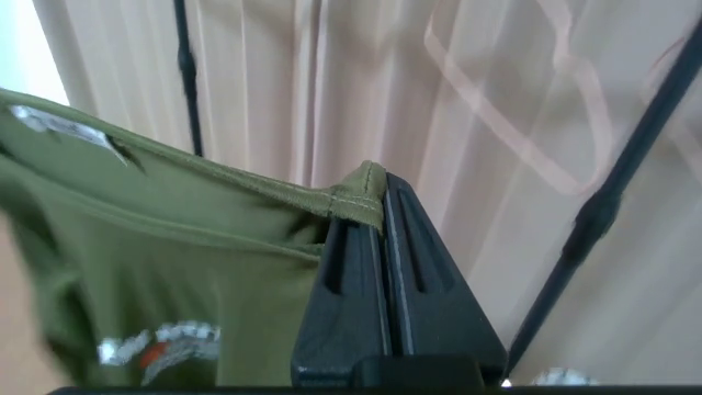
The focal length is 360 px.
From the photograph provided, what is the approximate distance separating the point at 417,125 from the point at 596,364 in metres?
0.667

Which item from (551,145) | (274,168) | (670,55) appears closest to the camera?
(670,55)

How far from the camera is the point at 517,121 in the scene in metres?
0.635

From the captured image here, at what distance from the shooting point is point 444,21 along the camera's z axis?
60.5cm

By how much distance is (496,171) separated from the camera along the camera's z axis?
0.698m

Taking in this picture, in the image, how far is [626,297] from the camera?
2.284ft

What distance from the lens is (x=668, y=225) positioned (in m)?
0.604

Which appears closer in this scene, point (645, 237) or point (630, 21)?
point (630, 21)

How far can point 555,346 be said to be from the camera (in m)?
0.826

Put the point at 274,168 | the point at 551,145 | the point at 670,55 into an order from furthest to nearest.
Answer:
the point at 274,168 → the point at 551,145 → the point at 670,55

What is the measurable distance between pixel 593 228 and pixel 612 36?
29.1cm

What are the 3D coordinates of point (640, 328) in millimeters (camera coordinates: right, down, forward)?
(576, 257, 712)

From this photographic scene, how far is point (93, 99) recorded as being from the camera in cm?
115.2

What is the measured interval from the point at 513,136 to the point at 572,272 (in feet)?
0.874

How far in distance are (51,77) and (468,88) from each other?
1.365 m

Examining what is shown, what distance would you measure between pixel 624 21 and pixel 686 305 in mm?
520

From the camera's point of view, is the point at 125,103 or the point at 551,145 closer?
the point at 551,145

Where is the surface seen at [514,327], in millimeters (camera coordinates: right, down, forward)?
(394, 307, 861)

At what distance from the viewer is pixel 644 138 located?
1.616 feet

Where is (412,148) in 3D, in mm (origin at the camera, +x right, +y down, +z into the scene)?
(130, -107, 751)

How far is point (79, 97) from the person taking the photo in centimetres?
118.4

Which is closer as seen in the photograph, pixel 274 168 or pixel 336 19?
pixel 336 19

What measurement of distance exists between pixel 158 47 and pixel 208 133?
0.245 m
